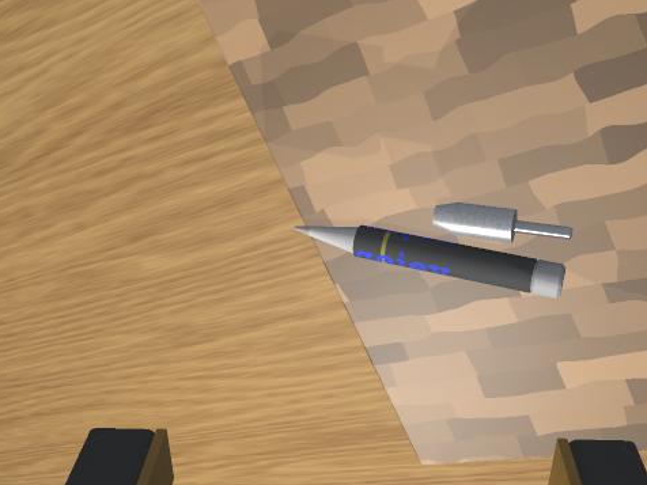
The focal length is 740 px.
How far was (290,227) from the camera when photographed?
1068mm

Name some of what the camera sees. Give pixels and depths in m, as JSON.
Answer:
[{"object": "plug", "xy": [491, 223], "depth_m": 0.232}, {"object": "marker", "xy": [446, 258], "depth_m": 0.244}]

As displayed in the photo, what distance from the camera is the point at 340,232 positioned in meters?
0.259

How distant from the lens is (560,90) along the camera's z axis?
214mm

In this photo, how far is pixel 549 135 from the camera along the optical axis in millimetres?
222

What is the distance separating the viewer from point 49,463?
1630mm

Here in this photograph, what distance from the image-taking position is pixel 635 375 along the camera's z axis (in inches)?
9.79

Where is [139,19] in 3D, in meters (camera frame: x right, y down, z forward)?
(-0.247, -0.300, 1.004)

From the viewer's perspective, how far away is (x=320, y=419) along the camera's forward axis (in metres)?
1.231

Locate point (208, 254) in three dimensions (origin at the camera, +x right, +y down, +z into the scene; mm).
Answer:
(-177, 19, 1156)

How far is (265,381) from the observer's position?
1.240 m
